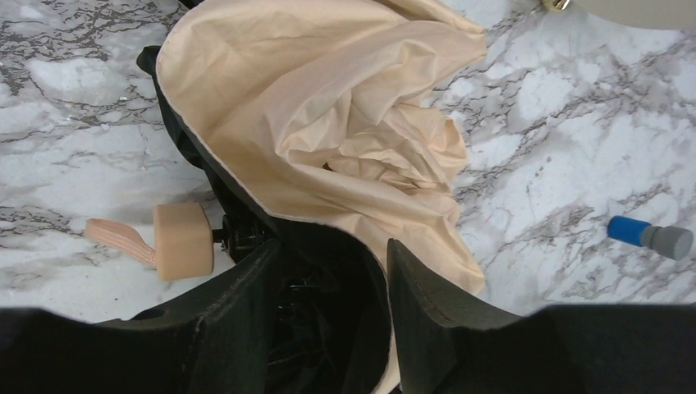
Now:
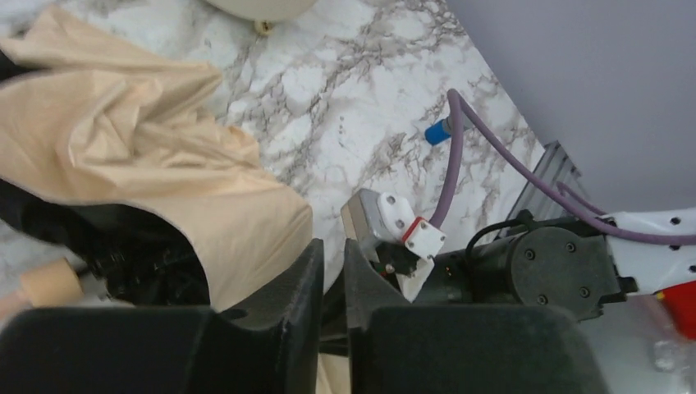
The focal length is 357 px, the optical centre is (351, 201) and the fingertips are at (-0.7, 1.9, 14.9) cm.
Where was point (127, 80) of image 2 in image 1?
[403, 45]
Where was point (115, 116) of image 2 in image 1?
[362, 94]
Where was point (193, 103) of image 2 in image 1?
[438, 82]
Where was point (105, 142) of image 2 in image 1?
[327, 127]
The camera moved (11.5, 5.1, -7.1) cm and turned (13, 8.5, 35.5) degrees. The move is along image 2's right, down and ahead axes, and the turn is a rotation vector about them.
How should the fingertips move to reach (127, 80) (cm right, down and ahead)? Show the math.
Same point in image 1: (403, 45)
Lens distortion: small
Without the rotation = (403, 45) rotated by (-13, -8.5, -35.5) degrees = (281, 143)
Parallax in x = 281 - 127 = 154 px
Pixels from centre = 281 - 351 = -70 px
Depth = (focal length * move right - pixels from centre * move ahead) / parallax = (357 * 11.5 - (-70) * (-7.1)) / 154 = (4105.5 - 497) / 154 = 3608.5 / 154 = 23.4 cm
Right of the camera ~ -14.9 cm
Down from the camera ~ -8.0 cm
From the fingertips = (right, down, depth) - fingertips = (-14.9, -8.0, 23.4) - (-0.7, 1.9, 14.9) = (-14.2, -9.9, 8.5) cm
Is that point where the fingertips would close? no
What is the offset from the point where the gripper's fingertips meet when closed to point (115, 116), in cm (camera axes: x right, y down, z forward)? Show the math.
Same point in image 1: (362, 94)
Lens distortion: small
Without the rotation = (362, 94) rotated by (-13, -8.5, -35.5) degrees = (273, 201)
Parallax in x = 273 - 115 = 158 px
Pixels from centre = 273 - 351 = -78 px
Depth = (focal length * move right - pixels from centre * move ahead) / parallax = (357 * 11.5 - (-78) * (-7.1)) / 158 = (4105.5 - 553.8) / 158 = 3551.7 / 158 = 22.5 cm
Right of the camera ~ -15.1 cm
Down from the camera ~ -5.4 cm
From the fingertips = (right, down, depth) - fingertips = (-15.1, -5.4, 22.5) - (-0.7, 1.9, 14.9) = (-14.4, -7.3, 7.6) cm
Is that point where the fingertips would close? no
